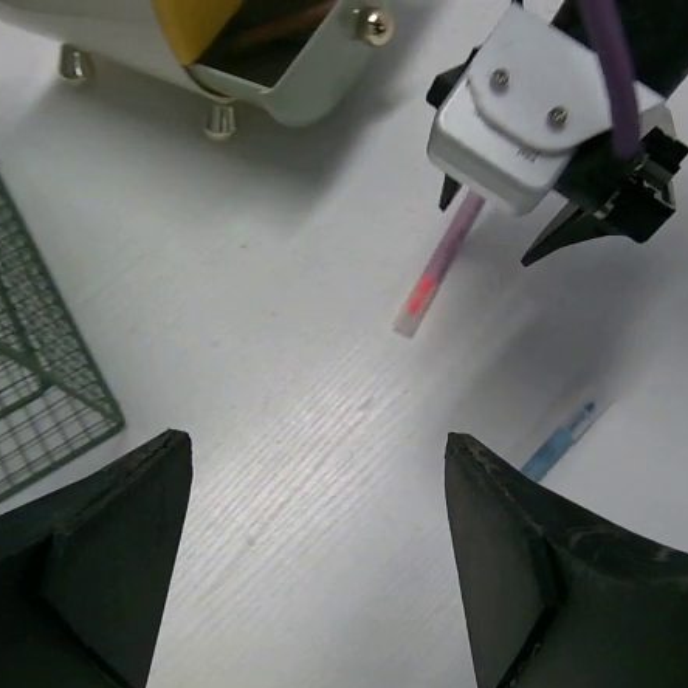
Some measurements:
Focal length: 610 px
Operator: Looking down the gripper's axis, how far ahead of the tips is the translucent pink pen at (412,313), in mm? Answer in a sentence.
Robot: The remaining forward travel before the fingers are even with the translucent pink pen at (412,313) is 189 mm.
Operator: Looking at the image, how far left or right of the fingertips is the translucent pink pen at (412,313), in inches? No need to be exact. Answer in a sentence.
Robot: The side offset from the fingertips to the translucent pink pen at (412,313) works out to 2 in to the right.
